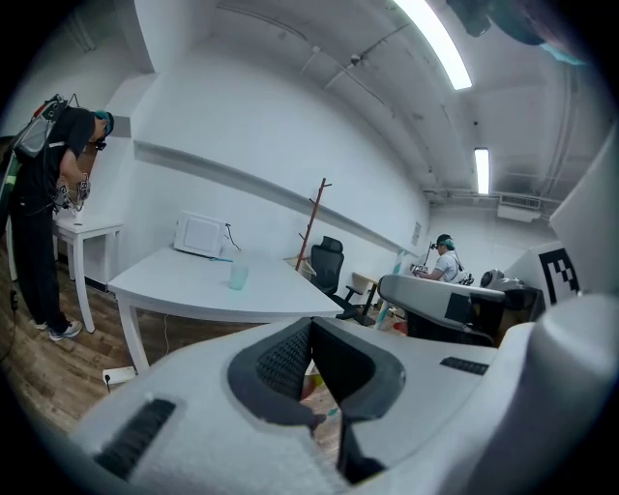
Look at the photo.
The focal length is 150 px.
<question>Report the depth value at the cup at (x=239, y=277).</question>
<answer>0.57 m.</answer>
<question>Distance from camera: which is greater, the point at (x=423, y=218) or the point at (x=432, y=153)?</question>
<answer>The point at (x=423, y=218) is further.</answer>
<question>Quick one: depth of the point at (x=364, y=172)?</question>
<answer>Around 1.87 m.</answer>
<question>At what distance from the camera does the point at (x=231, y=152) appear?</question>
<answer>That's 1.09 m.</answer>
<question>In terms of depth, which comes first from the camera: the point at (x=216, y=158) or the point at (x=435, y=160)?</question>
<answer>The point at (x=216, y=158), I think.</answer>
<question>What's the depth of the point at (x=303, y=127) in this frame?</question>
<answer>It's 1.35 m away.</answer>
